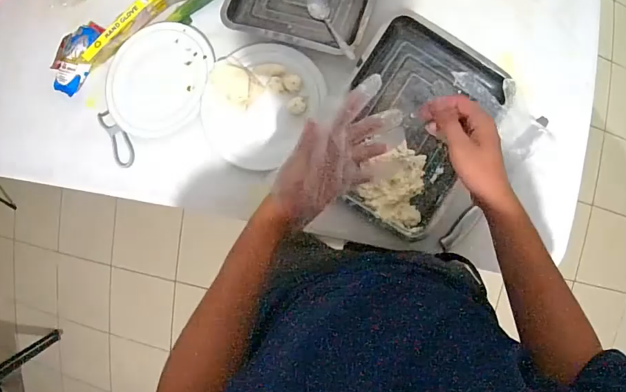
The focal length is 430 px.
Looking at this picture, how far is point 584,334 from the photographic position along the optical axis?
369 millimetres

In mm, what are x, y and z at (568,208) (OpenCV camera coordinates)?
(463, 7, 675)

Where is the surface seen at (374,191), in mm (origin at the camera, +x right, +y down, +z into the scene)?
(102, -7, 708)

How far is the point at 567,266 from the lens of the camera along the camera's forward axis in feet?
4.55

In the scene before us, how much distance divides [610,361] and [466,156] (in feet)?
0.89

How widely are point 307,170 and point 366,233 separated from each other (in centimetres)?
27.0

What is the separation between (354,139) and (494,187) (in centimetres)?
17.7

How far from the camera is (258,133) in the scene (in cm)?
72.4

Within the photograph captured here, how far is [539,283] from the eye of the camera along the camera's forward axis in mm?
412

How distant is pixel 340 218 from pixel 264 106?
0.755 feet

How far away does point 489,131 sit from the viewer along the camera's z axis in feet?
1.48

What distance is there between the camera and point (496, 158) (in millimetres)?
446

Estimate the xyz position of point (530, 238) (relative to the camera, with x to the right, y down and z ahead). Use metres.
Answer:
(0.242, 0.041, 0.428)

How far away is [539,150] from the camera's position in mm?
658

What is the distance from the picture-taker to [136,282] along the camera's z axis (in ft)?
4.93

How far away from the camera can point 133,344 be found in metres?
1.54
